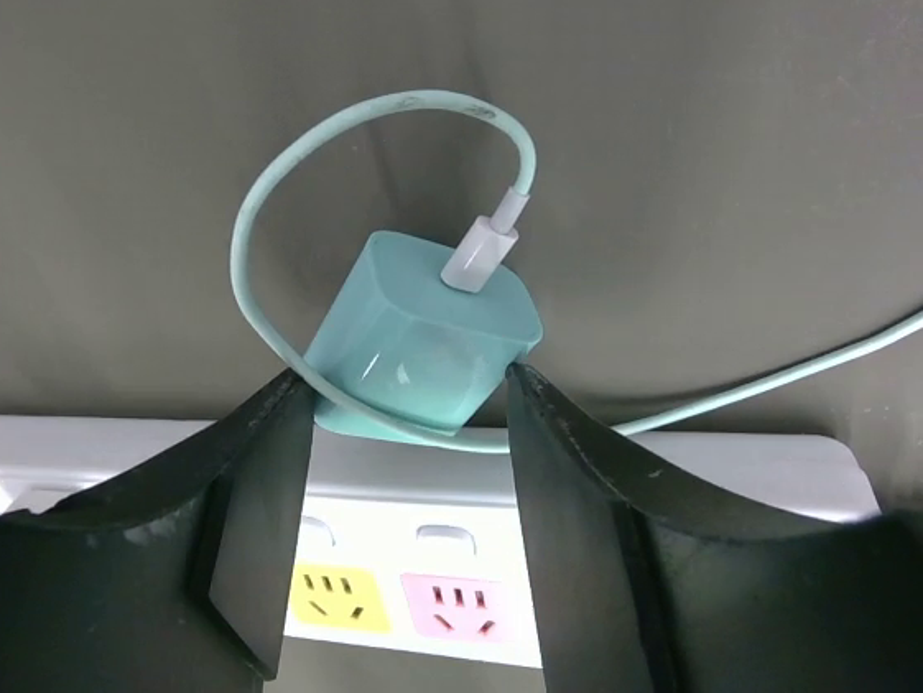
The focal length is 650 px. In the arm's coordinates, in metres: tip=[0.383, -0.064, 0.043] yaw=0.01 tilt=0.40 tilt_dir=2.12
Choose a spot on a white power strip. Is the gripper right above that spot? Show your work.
White power strip: pixel (394, 512)
Spot straight below the gripper: (408, 381)
Offset right in the picture ≈ -0.004 m
Offset up in the picture ≈ -0.045 m
Picture right, in the arm's axes = (cos(yaw), sin(yaw)) = (cos(0.01), sin(0.01)) = (1.000, 0.010)
Picture up, in the arm's axes = (-sin(yaw), cos(yaw)) = (-0.010, 1.000)
Move = offset right · picture right + offset up · picture up = -0.004 · (1.000, 0.010) + (-0.045) · (-0.010, 1.000) = (-0.004, -0.045) m
New position = tip + move = (0.383, -0.064) + (-0.004, -0.045) = (0.379, -0.109) m
Distance to move = √((-0.004)² + (-0.045)²) = 0.045 m
Lined up (within 0.02 m)? 0.045 ≥ 0.02, so no
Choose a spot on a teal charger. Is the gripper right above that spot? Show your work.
Teal charger: pixel (420, 348)
Spot straight below the gripper: (408, 381)
Offset right in the picture ≈ 0.005 m
Offset up in the picture ≈ 0.015 m
Picture right, in the arm's axes = (cos(yaw), sin(yaw)) = (cos(0.01), sin(0.01)) = (1.000, 0.010)
Picture up, in the arm's axes = (-sin(yaw), cos(yaw)) = (-0.010, 1.000)
Move = offset right · picture right + offset up · picture up = 0.005 · (1.000, 0.010) + 0.015 · (-0.010, 1.000) = (0.005, 0.015) m
New position = tip + move = (0.383, -0.064) + (0.005, 0.015) = (0.388, -0.049) m
Distance to move = √(0.005² + 0.015²) = 0.016 m
Lined up (within 0.02 m)? 0.016 < 0.02, so yes
